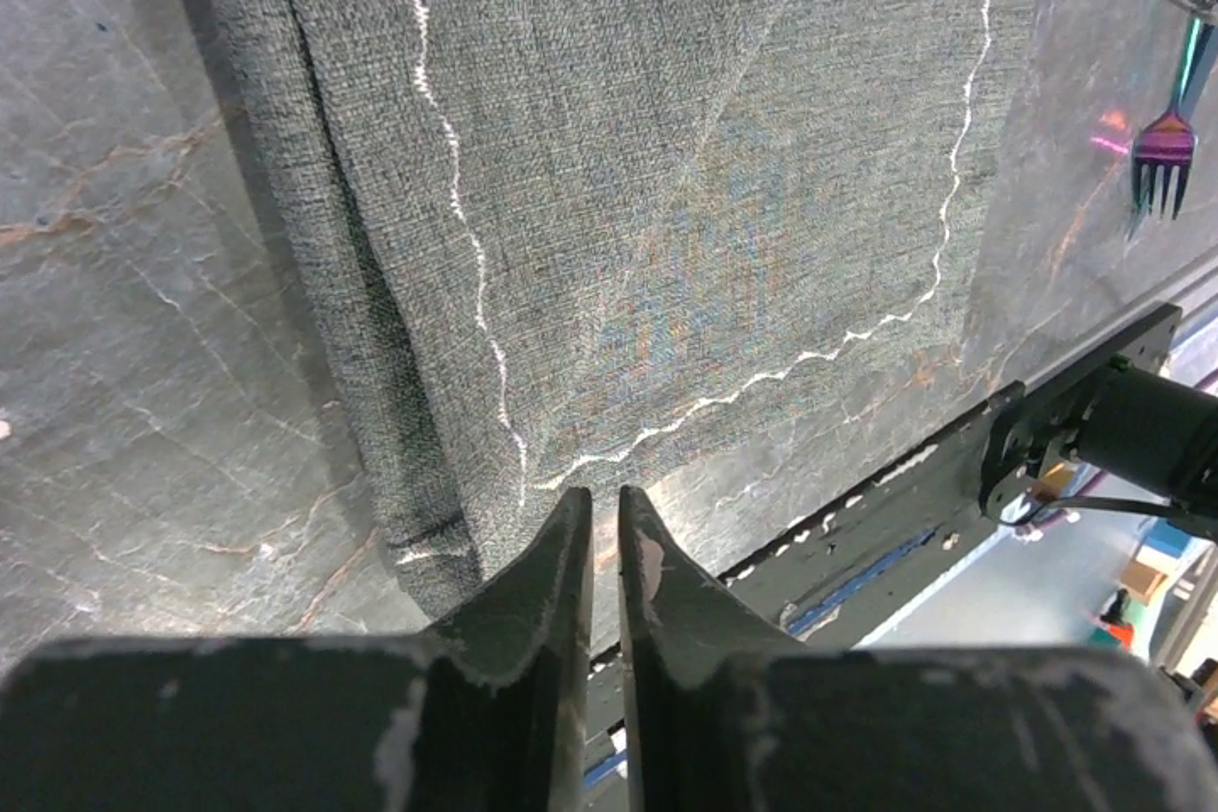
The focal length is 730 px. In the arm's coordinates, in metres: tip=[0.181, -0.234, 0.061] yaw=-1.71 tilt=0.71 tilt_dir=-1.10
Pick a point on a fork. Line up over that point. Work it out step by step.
Fork: at (1166, 144)
Spot straight below the gripper: (496, 409)
Offset right in the picture: about 0.357 m
Offset up in the picture: about 0.032 m
Picture right, in the arm's axes = (cos(yaw), sin(yaw)) = (cos(-1.71), sin(-1.71)) = (-0.139, -0.990)
Picture up, in the arm's axes = (-sin(yaw), cos(yaw)) = (0.990, -0.139)
Move = offset right * picture right + offset up * picture up = 0.357 * (-0.139, -0.990) + 0.032 * (0.990, -0.139) = (-0.018, -0.358) m
Goal = tip + move = (0.181, -0.234) + (-0.018, -0.358) = (0.163, -0.592) m
Distance to move = sqrt((-0.018)^2 + (-0.358)^2) = 0.358 m
Already lined up (within 0.02 m)? 0.358 >= 0.02, so no
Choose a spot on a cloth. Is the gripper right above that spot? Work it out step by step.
Cloth: at (633, 198)
Spot straight below the gripper: (496, 409)
Offset right in the picture: about 0.045 m
Offset up in the picture: about 0.045 m
Picture right, in the arm's axes = (cos(yaw), sin(yaw)) = (cos(-1.71), sin(-1.71)) = (-0.139, -0.990)
Picture up, in the arm's axes = (-sin(yaw), cos(yaw)) = (0.990, -0.139)
Move = offset right * picture right + offset up * picture up = 0.045 * (-0.139, -0.990) + 0.045 * (0.990, -0.139) = (0.038, -0.051) m
Goal = tip + move = (0.181, -0.234) + (0.038, -0.051) = (0.219, -0.285) m
Distance to move = sqrt(0.038^2 + (-0.051)^2) = 0.064 m
Lined up (within 0.02 m)? 0.064 >= 0.02, so no
